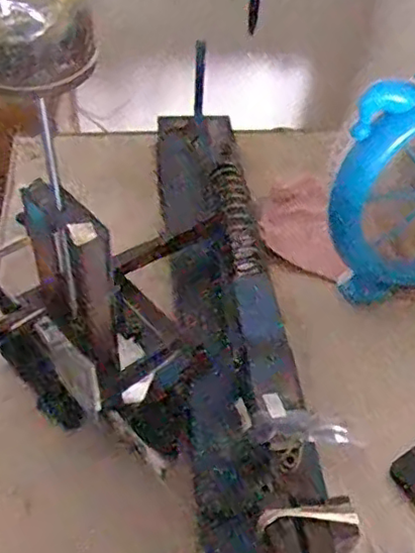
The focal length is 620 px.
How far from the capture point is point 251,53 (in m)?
1.110

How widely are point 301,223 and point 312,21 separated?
1.843 ft

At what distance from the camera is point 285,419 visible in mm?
400

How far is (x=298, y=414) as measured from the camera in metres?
0.403

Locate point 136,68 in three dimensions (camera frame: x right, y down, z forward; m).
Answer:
(-0.137, -0.409, 1.217)

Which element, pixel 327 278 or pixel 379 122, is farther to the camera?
pixel 327 278

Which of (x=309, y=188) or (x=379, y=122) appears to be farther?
(x=309, y=188)

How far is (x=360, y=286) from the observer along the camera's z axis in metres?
0.698

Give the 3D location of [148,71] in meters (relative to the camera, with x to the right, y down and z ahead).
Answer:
(-0.115, -0.410, 1.239)

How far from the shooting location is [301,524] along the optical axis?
0.355m

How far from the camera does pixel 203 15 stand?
118.1cm

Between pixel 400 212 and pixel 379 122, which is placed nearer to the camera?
pixel 379 122

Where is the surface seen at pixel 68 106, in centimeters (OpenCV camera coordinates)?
(-26.7, -33.0, 120.8)

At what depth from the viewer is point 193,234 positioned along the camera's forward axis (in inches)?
24.91

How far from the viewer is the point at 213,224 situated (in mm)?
627

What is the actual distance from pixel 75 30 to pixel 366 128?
0.358m

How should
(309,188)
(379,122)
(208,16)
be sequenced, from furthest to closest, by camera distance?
1. (208,16)
2. (309,188)
3. (379,122)

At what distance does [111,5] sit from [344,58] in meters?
0.506

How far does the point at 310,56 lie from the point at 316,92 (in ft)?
0.311

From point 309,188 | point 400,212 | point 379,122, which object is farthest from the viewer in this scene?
point 309,188

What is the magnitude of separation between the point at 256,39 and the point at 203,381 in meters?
0.791

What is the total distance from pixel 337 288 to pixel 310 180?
167 mm

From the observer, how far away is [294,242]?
0.747 m
